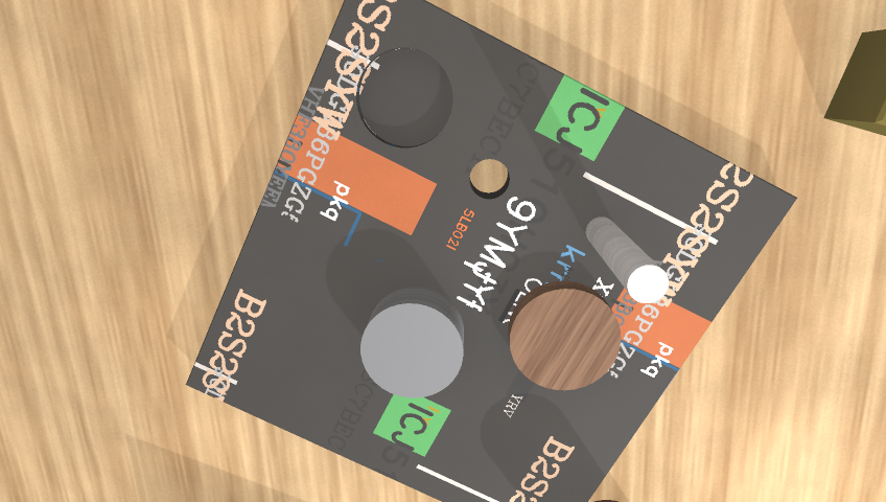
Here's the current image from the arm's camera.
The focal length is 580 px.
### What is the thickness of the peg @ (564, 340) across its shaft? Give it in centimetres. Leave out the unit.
4.3

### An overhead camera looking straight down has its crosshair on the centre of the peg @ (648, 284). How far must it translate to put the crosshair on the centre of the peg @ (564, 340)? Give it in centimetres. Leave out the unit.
4.3

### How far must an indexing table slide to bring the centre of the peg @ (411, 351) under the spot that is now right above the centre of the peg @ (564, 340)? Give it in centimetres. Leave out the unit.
5.9

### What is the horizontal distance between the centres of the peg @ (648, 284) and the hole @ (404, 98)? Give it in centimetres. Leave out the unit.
8.9

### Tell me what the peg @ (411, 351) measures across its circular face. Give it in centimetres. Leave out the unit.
3.9

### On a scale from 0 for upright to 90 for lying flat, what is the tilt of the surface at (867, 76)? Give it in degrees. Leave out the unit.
0

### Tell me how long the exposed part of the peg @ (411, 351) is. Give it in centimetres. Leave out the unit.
1.9

